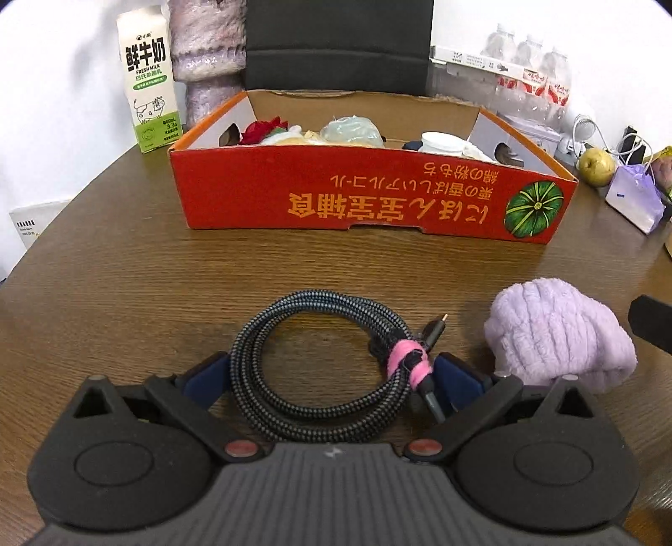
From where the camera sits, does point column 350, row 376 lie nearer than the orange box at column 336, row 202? yes
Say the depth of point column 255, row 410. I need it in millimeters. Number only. 127
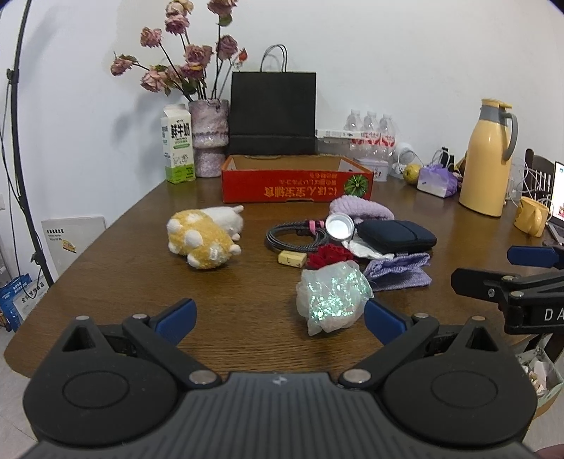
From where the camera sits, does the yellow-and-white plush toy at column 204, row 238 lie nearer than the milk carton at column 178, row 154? yes
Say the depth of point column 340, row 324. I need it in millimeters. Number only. 197
